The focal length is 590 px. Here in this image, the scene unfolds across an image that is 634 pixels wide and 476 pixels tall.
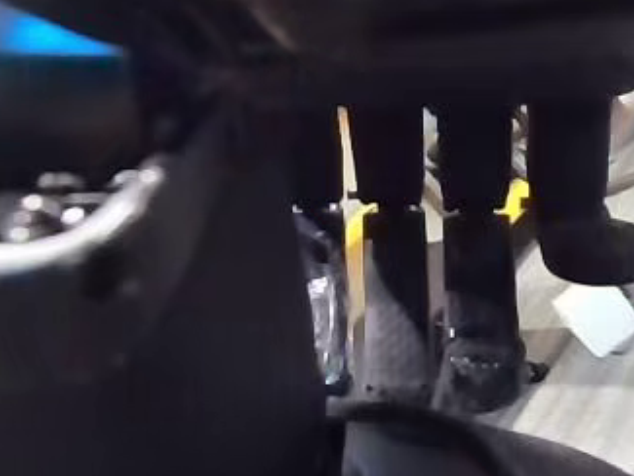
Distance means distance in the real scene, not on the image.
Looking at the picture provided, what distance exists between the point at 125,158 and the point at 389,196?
0.08 m

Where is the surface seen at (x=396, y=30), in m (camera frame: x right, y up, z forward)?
(0.007, 0.019, 0.053)

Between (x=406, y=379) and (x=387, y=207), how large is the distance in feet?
0.12

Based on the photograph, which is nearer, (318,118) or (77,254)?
(77,254)

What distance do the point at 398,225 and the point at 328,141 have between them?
23 millimetres

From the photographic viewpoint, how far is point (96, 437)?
0.162 ft

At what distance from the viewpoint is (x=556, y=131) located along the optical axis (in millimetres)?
110

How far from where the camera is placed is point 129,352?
0.158 ft

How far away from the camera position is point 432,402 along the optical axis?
11.5 cm

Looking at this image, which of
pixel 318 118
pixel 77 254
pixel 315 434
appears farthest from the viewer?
pixel 318 118

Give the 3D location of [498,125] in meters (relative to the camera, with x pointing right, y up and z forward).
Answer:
(0.037, 0.023, 0.116)

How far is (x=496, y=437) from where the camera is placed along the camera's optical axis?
6.5 cm

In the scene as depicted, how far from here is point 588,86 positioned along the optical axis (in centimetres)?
6.6

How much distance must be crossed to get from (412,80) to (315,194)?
63 millimetres

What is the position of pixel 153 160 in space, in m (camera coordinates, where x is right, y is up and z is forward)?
(-0.013, 0.006, 0.050)

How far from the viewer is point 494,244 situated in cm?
12.1

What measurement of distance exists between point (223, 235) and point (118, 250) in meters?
0.01

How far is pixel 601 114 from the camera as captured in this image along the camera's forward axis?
108 mm

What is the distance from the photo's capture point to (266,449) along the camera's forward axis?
0.198ft

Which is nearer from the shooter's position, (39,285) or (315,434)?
(39,285)

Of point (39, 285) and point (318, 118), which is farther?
point (318, 118)

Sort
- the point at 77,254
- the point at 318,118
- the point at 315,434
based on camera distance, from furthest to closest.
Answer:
the point at 318,118 > the point at 315,434 > the point at 77,254
